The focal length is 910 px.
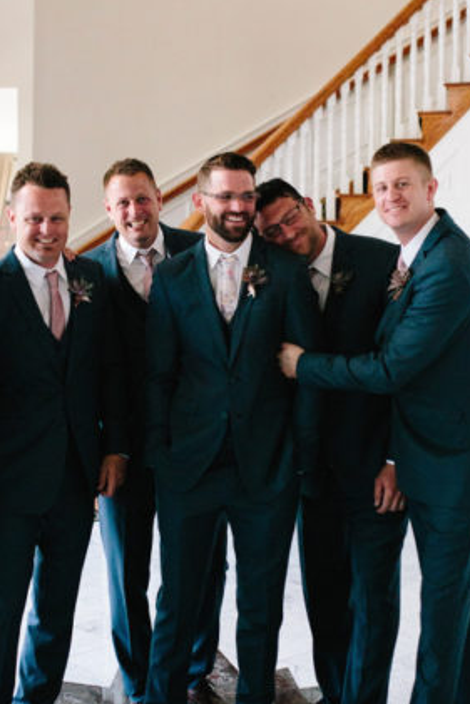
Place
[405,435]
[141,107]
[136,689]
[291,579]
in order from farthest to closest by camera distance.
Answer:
[141,107] > [291,579] > [136,689] > [405,435]

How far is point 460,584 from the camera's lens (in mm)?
2457

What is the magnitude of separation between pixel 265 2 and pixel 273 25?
0.78ft

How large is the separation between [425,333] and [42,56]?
21.8ft

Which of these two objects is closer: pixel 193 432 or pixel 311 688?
pixel 193 432

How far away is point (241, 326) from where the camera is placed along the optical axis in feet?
8.60

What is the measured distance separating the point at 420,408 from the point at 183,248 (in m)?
1.13

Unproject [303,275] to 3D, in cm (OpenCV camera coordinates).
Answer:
(20, -23, 269)

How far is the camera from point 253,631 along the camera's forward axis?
2739 millimetres

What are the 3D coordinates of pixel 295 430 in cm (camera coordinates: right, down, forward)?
(18, 23, 271)

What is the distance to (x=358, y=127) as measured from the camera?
6.43 meters

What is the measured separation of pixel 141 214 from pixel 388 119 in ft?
13.6

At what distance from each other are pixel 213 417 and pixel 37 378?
0.52 m

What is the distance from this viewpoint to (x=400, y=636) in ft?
13.2

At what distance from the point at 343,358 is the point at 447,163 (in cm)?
451

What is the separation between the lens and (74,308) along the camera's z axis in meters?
2.71

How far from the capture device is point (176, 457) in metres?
2.68

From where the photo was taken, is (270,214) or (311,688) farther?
(311,688)

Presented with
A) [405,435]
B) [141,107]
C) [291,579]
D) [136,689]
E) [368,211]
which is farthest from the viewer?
[141,107]

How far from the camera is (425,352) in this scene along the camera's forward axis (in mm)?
2393

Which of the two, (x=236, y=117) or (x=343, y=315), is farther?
(x=236, y=117)

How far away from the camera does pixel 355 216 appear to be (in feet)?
21.8

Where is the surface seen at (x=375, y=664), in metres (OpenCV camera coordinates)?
(0.42, 0.94, 2.84)
